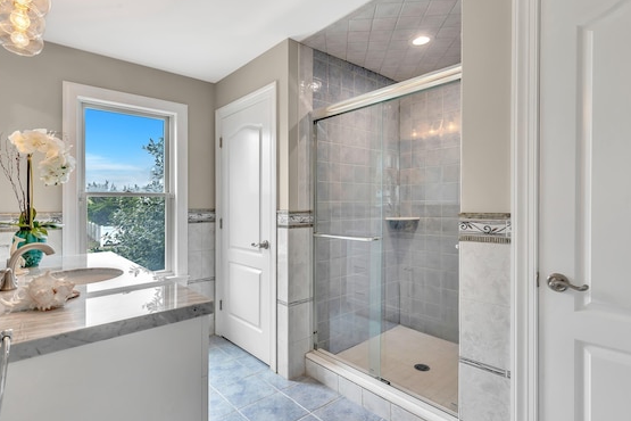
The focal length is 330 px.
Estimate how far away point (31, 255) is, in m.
1.588
